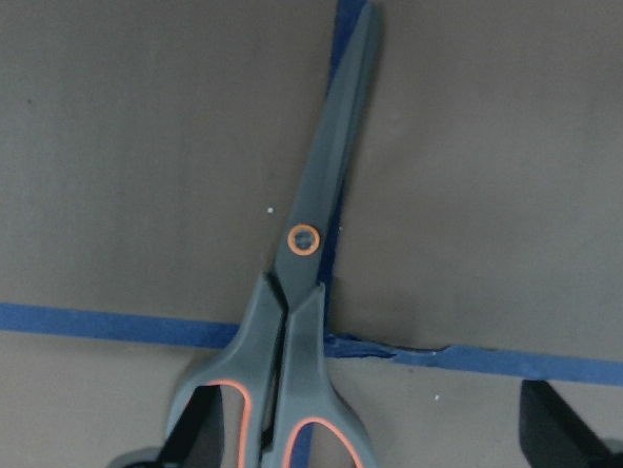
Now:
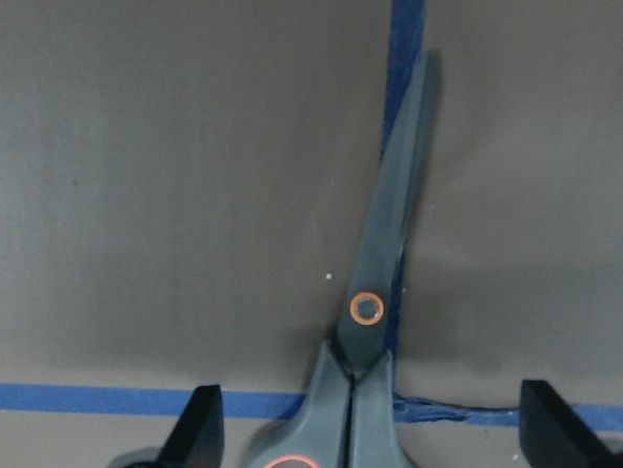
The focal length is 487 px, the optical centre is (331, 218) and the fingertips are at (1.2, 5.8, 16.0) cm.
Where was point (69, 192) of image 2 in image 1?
[25, 111]
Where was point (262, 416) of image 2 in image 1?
[197, 344]
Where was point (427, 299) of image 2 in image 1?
[362, 237]
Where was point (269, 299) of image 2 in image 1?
[212, 229]
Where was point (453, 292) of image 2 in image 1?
[385, 232]
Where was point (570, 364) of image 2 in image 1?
[491, 310]
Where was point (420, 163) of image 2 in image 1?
[360, 112]
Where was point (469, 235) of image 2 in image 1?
[403, 180]
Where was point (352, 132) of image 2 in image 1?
[298, 73]
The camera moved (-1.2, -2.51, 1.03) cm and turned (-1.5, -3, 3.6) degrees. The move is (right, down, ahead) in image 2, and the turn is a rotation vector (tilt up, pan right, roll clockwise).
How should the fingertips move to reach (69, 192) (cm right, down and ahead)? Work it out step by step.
In image 1: (25, 111)
Lens distortion: small
Corrected for the turn = (25, 111) rotated by (1.5, 3, -3.6) degrees = (52, 119)
Parallax in y = 119 − 192 = -73 px
Pixels from centre = 119 − 218 = -99 px
Depth = (focal length × move down − pixels from centre × move ahead) ÷ parallax = (487 × (-2.51) − (-99) × 1.03) ÷ (-73) = (-1222.37 − (-101.97)) ÷ (-73) = -1120.4 ÷ (-73) = 15.3 cm
Right of the camera = (x − centre x) × depth ÷ focal length = (69 − 331) × 15.3 ÷ 487 = -8.2 cm
Down from the camera = (y − centre y) × depth ÷ focal length = (192 − 218) × 15.3 ÷ 487 = -0.8 cm
Offset = (right, down, depth) − fingertips = (-8.2, -0.8, 15.3) − (1.2, 5.8, 16.0) = (-9.4, -6.6, -0.7) cm
Would closing now pinch that exact spot? no
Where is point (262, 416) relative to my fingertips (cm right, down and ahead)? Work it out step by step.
In image 1: (197, 344)
Lens distortion: small
Corrected for the turn = (197, 344) rotated by (1.5, 3, -3.6) degrees = (232, 336)
Parallax in y = 336 − 416 = -80 px
Pixels from centre = 336 − 218 = 118 px
Depth = (focal length × move down − pixels from centre × move ahead) ÷ parallax = (487 × (-2.51) − 118 × 1.03) ÷ (-80) = (-1222.37 − 121.54) ÷ (-80) = -1343.91 ÷ (-80) = 16.8 cm
Right of the camera = (x − centre x) × depth ÷ focal length = (262 − 331) × 16.8 ÷ 487 = -2.4 cm
Down from the camera = (y − centre y) × depth ÷ focal length = (416 − 218) × 16.8 ÷ 487 = 6.8 cm
Offset = (right, down, depth) − fingertips = (-2.4, 6.8, 16.8) − (1.2, 5.8, 16.0) = (-3.6, 1.0, 0.8) cm
Would closing now pinch that exact spot? maybe
